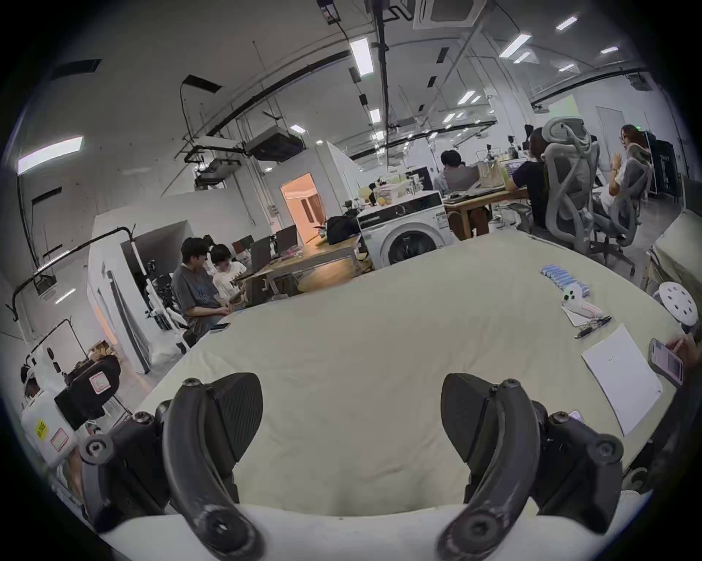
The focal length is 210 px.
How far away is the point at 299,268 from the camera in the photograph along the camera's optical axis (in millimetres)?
1422

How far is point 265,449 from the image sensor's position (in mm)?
321

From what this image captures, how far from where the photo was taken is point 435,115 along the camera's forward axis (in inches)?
201.24

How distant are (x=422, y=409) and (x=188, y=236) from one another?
5636 mm

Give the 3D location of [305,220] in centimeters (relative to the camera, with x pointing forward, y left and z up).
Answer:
(587.1, 135.1, 178.5)

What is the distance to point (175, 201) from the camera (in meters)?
3.553

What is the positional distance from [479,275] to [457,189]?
3.425ft

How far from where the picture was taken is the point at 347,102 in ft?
14.734

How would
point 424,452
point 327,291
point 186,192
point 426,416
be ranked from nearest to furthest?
1. point 424,452
2. point 426,416
3. point 327,291
4. point 186,192

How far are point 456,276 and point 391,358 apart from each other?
1.409ft

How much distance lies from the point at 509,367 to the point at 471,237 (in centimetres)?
119.5

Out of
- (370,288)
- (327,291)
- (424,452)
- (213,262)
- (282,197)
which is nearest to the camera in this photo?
(424,452)

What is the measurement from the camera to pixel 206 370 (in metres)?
0.687

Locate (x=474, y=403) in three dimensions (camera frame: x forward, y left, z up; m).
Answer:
(0.068, -0.053, -0.052)

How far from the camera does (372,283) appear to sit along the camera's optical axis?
953 millimetres

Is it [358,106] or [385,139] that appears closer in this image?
[358,106]

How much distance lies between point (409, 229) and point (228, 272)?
5.871 ft

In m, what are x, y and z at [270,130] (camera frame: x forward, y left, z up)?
(3.877, 1.925, 3.604)

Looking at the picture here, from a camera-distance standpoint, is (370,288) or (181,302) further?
(181,302)

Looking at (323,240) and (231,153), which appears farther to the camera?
(231,153)

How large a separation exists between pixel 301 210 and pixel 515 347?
6.152 meters

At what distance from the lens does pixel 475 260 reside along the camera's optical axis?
76.3cm

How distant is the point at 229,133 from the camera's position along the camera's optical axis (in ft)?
13.146
